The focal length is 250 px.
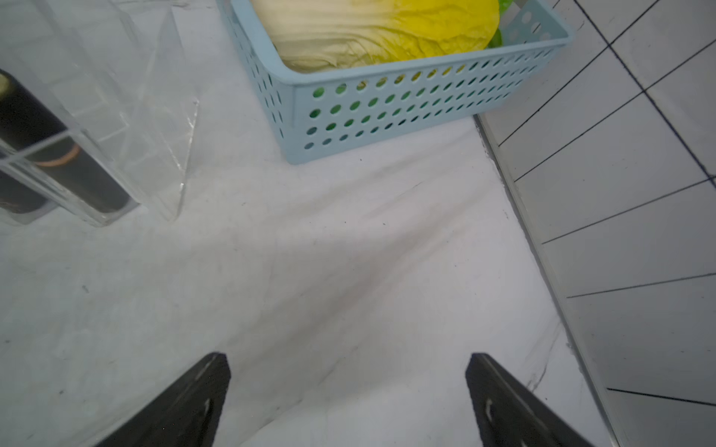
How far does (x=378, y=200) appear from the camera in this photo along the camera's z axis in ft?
0.710

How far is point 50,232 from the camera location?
15.2 centimetres

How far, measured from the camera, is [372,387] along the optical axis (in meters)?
0.160

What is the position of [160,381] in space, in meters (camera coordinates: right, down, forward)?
(-0.102, 0.081, 0.136)

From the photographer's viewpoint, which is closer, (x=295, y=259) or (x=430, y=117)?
(x=295, y=259)

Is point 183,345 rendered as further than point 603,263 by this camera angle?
No

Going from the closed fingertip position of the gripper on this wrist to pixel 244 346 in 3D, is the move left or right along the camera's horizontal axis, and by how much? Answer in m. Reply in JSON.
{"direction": "left", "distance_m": 0.063}

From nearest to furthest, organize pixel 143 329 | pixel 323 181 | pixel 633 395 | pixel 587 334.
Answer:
pixel 143 329, pixel 323 181, pixel 633 395, pixel 587 334

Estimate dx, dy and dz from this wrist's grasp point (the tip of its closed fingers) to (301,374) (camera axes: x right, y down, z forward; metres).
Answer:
(-0.028, 0.035, 0.058)

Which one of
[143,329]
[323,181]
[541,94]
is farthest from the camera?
[541,94]

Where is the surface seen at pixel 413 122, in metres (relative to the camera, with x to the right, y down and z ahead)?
(0.062, -0.089, 0.236)

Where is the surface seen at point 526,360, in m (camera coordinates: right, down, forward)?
(0.138, 0.098, 0.192)

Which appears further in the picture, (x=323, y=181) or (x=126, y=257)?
(x=323, y=181)

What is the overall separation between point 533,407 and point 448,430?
120mm

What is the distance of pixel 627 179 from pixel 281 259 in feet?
1.060

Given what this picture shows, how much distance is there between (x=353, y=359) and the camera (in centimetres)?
16.3

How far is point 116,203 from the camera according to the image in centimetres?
15.9

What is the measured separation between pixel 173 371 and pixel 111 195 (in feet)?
0.344

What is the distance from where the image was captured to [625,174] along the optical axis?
0.777 feet

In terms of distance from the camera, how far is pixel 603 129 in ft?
0.820

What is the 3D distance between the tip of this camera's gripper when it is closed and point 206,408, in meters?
0.049

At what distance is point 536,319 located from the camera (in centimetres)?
20.9

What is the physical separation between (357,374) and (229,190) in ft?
0.494

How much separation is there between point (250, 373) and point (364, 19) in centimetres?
24.4

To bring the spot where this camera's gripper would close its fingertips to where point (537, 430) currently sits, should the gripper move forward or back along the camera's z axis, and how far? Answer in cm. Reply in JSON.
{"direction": "back", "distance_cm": 3.1}

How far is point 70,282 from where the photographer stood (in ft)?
0.474

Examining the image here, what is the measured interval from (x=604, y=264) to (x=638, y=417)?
127 mm
